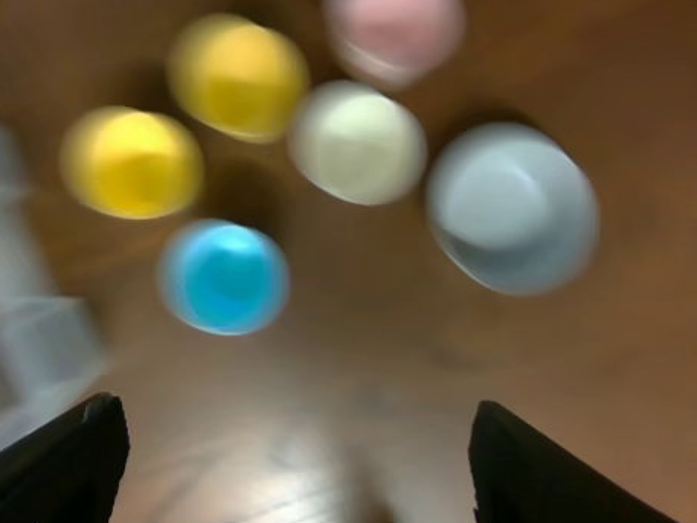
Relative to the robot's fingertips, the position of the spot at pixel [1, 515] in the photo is lower.
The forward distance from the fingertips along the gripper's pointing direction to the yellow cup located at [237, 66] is 308 mm.
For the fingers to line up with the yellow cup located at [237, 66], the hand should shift 41 mm left.
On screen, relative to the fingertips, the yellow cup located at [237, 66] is higher.
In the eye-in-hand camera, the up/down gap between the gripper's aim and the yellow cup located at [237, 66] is 49 mm up.
